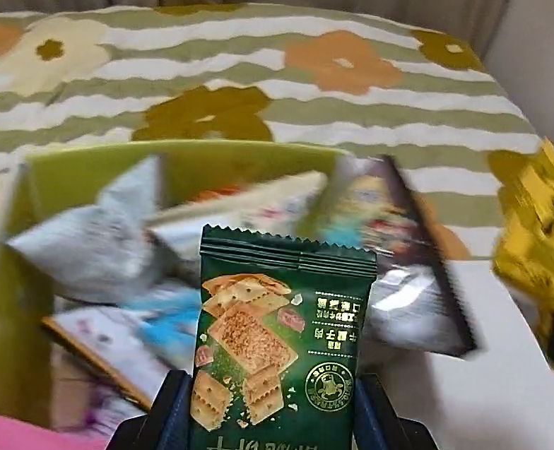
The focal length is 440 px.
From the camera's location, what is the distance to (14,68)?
31.55 inches

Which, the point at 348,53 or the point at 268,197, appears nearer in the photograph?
the point at 268,197

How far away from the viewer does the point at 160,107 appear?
811 mm

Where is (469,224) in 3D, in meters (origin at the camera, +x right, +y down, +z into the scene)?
(0.343, -0.008, 0.726)

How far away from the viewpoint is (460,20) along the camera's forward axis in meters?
1.267

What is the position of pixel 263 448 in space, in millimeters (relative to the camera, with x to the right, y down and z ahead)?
(-3, 56, 100)

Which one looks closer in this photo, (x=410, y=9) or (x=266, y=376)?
(x=266, y=376)

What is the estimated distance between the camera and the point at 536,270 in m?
0.131

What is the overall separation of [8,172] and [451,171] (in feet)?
2.685

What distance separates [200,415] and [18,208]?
226 mm

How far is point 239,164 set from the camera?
0.322m

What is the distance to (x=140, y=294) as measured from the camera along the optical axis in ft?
0.911

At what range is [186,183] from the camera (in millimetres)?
320

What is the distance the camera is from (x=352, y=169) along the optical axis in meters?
0.322

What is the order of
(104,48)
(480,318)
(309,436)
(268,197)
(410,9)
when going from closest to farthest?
(309,436)
(268,197)
(480,318)
(104,48)
(410,9)

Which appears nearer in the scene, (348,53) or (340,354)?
(340,354)

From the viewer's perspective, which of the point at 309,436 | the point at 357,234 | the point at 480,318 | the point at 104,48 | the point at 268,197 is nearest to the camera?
the point at 309,436

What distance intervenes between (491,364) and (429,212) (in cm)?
40.7

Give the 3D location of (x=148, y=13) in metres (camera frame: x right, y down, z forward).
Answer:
(-0.325, -0.554, 0.999)

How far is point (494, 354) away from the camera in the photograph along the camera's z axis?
1.203 feet

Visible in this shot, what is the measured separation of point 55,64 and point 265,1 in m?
0.644

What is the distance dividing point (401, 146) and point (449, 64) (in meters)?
0.450

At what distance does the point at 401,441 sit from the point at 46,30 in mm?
1121
